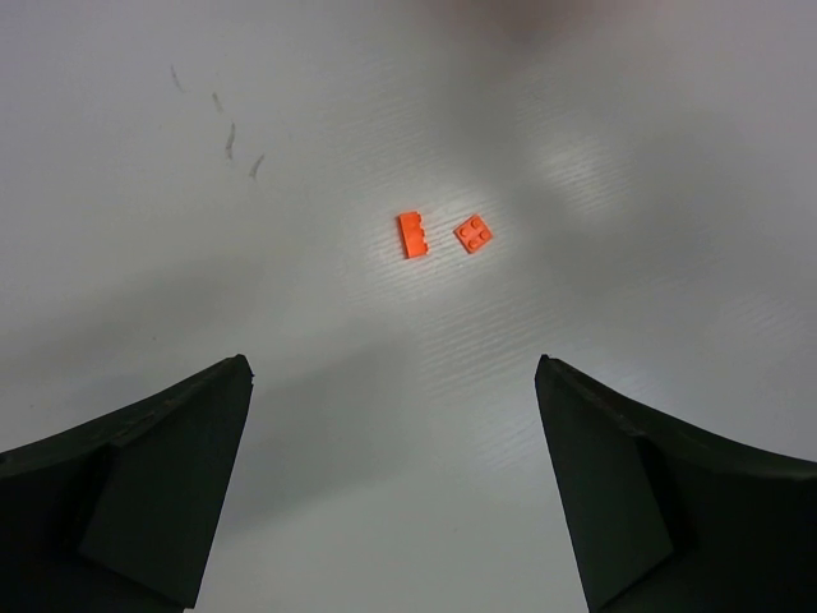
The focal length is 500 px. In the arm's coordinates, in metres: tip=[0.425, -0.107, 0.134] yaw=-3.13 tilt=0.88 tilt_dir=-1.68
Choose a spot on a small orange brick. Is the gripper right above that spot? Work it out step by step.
Small orange brick: at (472, 233)
Spot straight below the gripper: (365, 342)
Error right in the image ≈ 0.060 m
Error up in the image ≈ 0.059 m
Image right, in the arm's axes = (cos(yaw), sin(yaw)) = (cos(-3.13), sin(-3.13)) = (-1.000, -0.012)
Image up, in the arm's axes = (-sin(yaw), cos(yaw)) = (0.012, -1.000)
Move = error right * image right + error up * image up = 0.060 * (-1.000, -0.012) + 0.059 * (0.012, -1.000) = (-0.059, -0.060) m
New position = tip + move = (0.425, -0.107) + (-0.059, -0.060) = (0.366, -0.167) m
Distance to move = sqrt((-0.059)^2 + (-0.060)^2) = 0.084 m
Lined up (within 0.02 m)? 0.084 >= 0.02, so no
